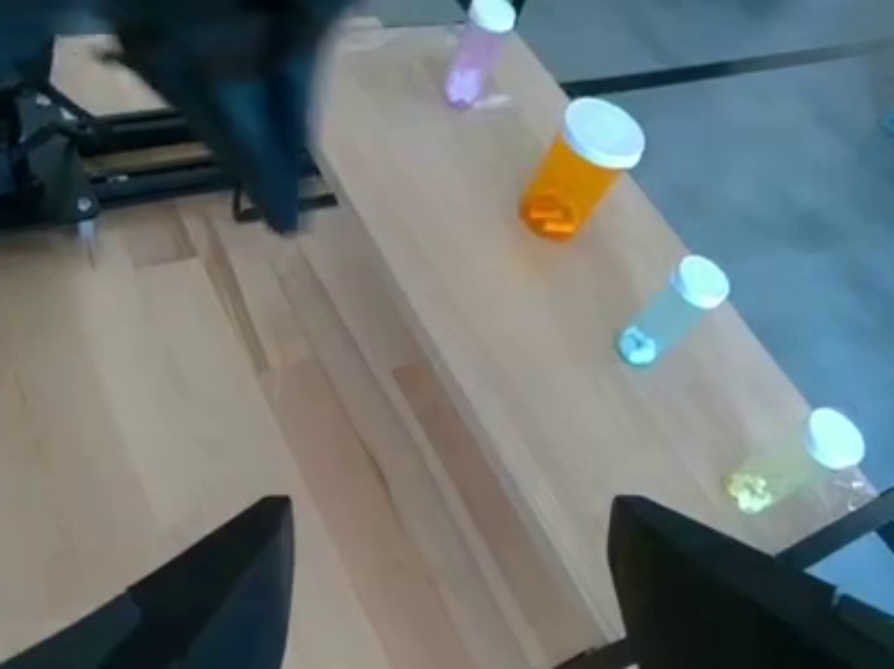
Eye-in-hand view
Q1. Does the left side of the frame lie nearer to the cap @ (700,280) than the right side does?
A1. no

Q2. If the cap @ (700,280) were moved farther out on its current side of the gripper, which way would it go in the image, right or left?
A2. right

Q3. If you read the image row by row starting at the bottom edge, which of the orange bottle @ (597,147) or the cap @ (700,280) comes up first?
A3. the cap

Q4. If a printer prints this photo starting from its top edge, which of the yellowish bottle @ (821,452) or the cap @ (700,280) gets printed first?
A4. the cap

